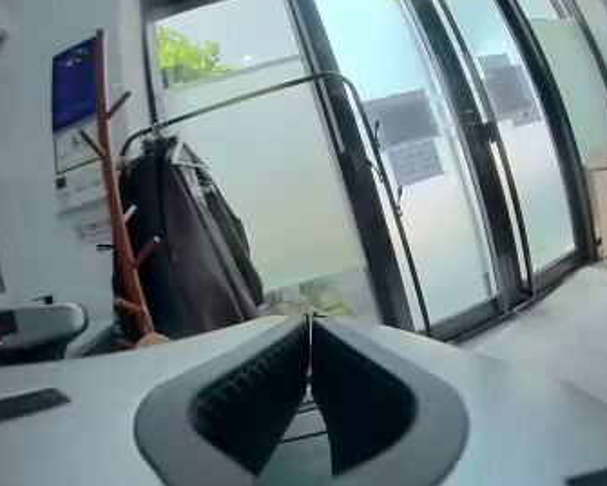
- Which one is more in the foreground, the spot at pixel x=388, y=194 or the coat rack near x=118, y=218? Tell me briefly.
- Should be the coat rack near x=118, y=218.
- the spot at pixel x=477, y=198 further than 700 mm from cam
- Yep.
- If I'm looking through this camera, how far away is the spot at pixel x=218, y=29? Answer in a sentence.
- Its depth is about 1304 mm.
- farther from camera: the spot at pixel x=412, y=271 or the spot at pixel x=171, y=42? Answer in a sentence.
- The spot at pixel x=171, y=42 is further.
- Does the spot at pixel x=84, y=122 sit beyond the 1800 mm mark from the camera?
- Nope.
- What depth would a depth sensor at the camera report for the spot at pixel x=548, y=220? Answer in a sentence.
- I'd estimate 1496 mm.
